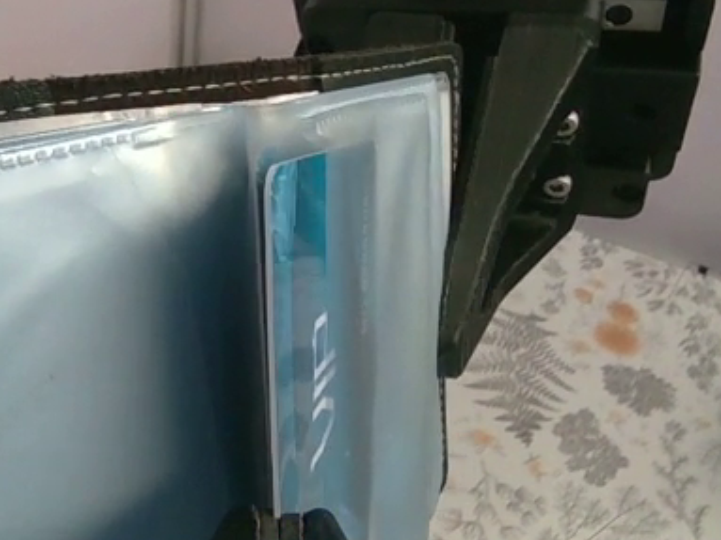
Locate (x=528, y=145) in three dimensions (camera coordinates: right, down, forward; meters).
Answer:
(0.035, -0.027, 0.179)

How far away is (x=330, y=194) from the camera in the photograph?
0.115 metres

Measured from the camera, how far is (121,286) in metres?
0.088

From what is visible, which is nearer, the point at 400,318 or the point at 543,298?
the point at 400,318

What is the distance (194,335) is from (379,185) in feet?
0.146

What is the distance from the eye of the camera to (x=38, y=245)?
0.257ft

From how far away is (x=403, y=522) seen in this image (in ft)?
0.521

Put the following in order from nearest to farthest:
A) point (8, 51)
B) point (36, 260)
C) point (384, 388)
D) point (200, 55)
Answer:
point (36, 260) → point (384, 388) → point (8, 51) → point (200, 55)

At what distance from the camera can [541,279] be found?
0.810 metres

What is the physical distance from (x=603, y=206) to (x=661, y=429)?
506mm

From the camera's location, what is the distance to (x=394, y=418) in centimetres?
14.9

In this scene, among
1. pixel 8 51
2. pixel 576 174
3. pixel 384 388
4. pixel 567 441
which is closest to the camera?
pixel 384 388

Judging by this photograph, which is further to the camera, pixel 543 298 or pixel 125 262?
pixel 543 298

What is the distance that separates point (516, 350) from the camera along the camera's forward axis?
725 millimetres

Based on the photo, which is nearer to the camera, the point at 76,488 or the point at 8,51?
the point at 76,488

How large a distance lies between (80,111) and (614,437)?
646 millimetres

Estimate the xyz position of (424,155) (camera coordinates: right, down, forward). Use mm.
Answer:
(11, -20, 145)

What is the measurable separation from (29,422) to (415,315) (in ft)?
0.274

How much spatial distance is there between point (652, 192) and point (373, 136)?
33.60 inches

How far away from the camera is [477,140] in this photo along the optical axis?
181mm

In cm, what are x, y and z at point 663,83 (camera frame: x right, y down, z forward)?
(7.3, -4.5, 20.6)

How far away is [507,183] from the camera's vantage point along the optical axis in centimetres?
17.7
